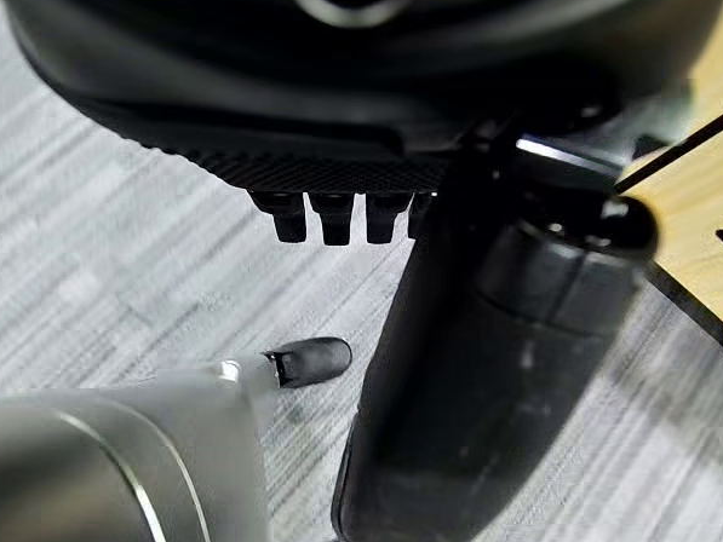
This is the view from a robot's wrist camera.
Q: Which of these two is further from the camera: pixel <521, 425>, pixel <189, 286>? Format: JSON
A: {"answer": "pixel <189, 286>"}
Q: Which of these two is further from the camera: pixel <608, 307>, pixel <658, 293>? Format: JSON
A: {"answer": "pixel <658, 293>"}
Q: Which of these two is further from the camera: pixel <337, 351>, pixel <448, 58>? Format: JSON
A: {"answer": "pixel <337, 351>"}
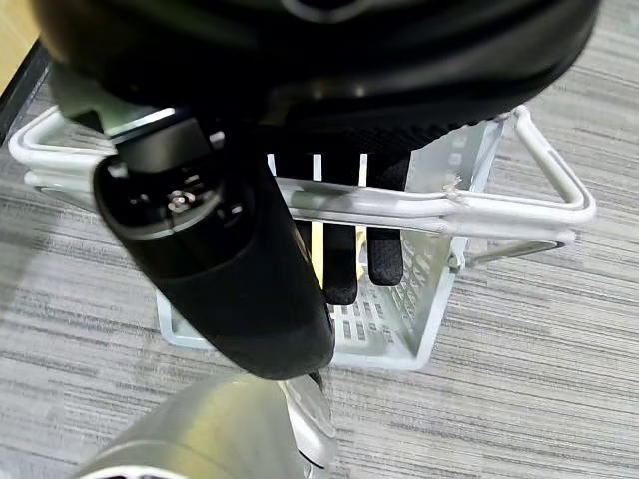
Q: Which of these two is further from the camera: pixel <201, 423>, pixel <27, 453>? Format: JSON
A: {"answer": "pixel <27, 453>"}
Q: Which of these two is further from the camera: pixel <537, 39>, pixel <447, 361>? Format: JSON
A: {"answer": "pixel <447, 361>"}
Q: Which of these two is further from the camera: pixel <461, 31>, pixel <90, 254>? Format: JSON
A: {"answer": "pixel <90, 254>"}
